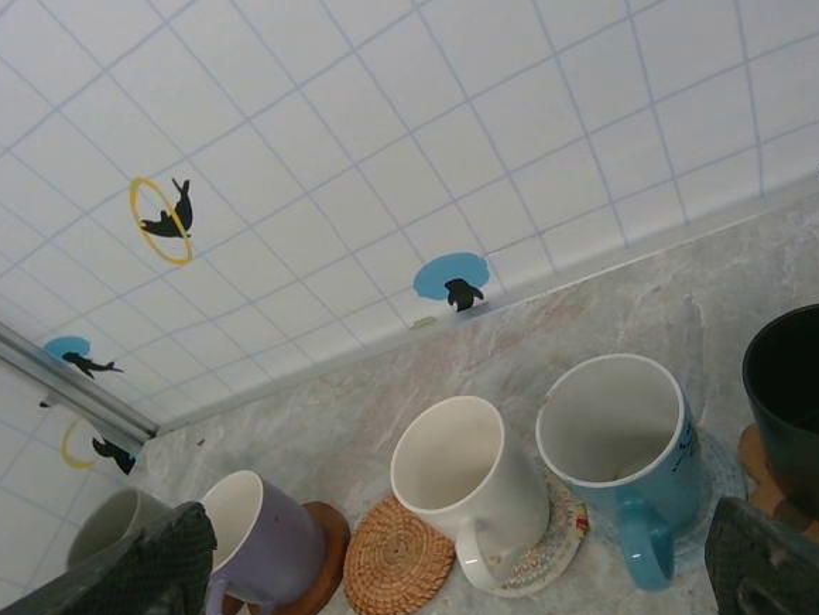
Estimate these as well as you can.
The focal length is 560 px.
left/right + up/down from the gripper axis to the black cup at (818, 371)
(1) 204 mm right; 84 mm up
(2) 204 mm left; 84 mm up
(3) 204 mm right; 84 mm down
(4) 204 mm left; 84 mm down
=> (3) 204 mm right; 84 mm down
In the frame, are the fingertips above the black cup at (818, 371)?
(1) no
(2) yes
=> (1) no
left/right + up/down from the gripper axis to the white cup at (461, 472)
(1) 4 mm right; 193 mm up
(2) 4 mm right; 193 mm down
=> (2) 4 mm right; 193 mm down
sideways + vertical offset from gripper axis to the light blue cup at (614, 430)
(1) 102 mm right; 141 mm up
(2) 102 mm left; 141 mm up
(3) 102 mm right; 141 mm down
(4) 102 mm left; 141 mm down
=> (3) 102 mm right; 141 mm down
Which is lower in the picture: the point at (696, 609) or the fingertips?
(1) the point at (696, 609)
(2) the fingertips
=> (1) the point at (696, 609)
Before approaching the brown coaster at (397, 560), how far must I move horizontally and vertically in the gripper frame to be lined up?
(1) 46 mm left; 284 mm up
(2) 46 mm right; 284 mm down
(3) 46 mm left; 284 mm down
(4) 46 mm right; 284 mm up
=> (3) 46 mm left; 284 mm down
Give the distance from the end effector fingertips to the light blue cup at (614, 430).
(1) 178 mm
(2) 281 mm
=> (2) 281 mm
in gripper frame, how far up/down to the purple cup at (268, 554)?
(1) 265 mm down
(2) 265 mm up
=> (1) 265 mm down
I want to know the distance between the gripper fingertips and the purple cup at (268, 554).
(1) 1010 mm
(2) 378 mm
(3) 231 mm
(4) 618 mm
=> (2) 378 mm
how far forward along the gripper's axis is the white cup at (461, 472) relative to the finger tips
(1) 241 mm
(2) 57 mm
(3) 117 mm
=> (1) 241 mm
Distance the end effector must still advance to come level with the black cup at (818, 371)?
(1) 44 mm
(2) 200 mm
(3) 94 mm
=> (2) 200 mm
